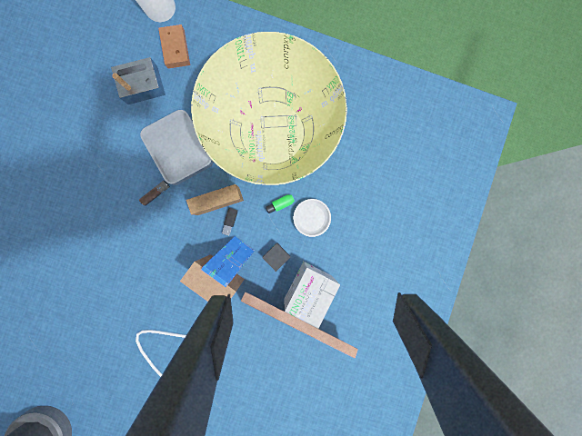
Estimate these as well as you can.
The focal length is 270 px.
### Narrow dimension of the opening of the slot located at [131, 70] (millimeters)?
10

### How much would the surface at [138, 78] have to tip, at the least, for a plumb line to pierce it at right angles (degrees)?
0

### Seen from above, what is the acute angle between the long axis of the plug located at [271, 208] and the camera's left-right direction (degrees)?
26

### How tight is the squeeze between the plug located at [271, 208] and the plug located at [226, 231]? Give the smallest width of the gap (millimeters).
45

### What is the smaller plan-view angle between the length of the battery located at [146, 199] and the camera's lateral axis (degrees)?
39

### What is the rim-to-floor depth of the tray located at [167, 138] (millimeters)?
12

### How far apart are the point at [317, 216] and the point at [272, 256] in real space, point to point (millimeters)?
101

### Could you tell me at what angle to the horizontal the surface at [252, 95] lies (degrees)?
54

